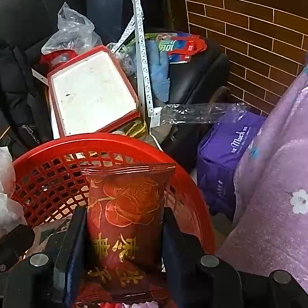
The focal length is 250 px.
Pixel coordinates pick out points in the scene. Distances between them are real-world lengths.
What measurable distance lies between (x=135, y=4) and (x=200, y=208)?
790 mm

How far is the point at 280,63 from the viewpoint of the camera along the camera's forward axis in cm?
71.8

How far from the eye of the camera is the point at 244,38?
0.769 metres

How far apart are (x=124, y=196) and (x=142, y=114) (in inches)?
23.46

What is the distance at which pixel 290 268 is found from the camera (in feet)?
0.523

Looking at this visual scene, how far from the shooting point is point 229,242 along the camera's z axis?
0.625 feet

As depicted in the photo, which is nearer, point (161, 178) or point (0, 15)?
point (161, 178)

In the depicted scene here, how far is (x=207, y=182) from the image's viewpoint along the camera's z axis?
2.946 feet

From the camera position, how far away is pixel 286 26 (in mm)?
609

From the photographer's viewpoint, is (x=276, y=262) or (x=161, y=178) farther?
(x=276, y=262)

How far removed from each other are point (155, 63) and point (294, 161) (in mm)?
636

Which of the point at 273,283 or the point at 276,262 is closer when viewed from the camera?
the point at 273,283

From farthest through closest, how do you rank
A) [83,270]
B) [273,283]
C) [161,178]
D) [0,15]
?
[0,15] → [161,178] → [83,270] → [273,283]

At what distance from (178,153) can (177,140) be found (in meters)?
0.058

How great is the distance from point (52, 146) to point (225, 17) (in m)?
0.823

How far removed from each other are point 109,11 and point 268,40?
0.574 meters

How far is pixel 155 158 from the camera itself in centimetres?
20.0

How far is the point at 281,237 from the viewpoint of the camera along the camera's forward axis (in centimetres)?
17.7

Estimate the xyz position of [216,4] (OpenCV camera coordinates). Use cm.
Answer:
(24.5, -53.6, 76.2)

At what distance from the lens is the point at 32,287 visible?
0.195 ft

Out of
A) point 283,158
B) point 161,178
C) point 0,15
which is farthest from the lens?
point 0,15

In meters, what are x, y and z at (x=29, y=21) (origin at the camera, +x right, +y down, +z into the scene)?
(-0.480, -0.532, 0.783)

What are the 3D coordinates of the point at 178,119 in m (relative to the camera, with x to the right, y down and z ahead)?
(0.067, -0.093, 0.668)
